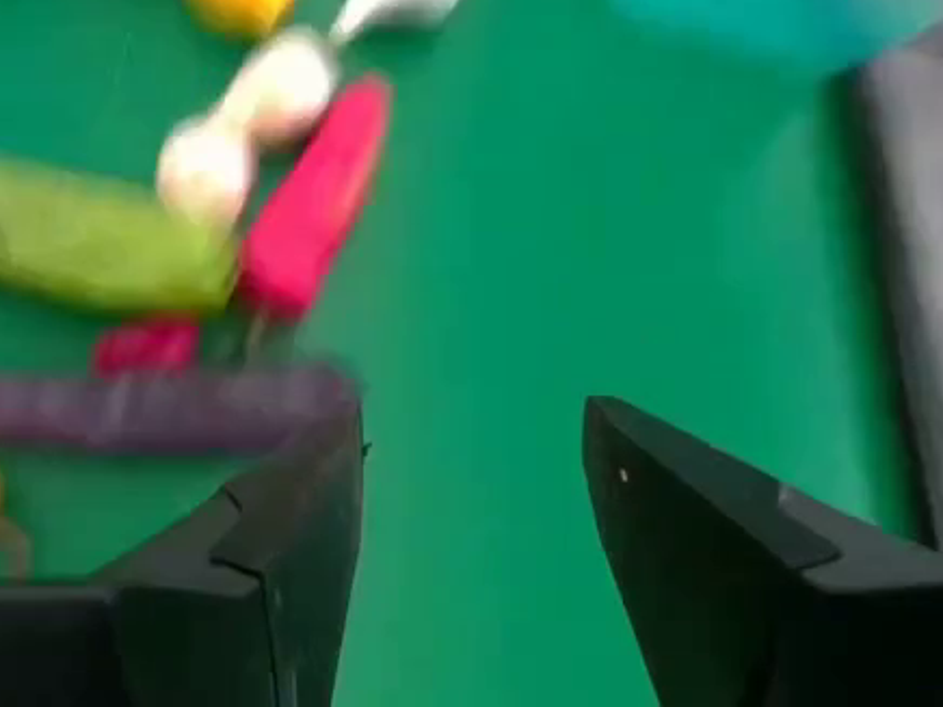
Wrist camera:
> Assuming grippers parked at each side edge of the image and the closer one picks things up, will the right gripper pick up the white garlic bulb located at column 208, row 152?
No
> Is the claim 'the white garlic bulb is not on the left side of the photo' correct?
No
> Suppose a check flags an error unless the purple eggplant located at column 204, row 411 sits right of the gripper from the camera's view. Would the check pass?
No
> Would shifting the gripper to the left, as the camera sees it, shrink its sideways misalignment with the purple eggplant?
Yes
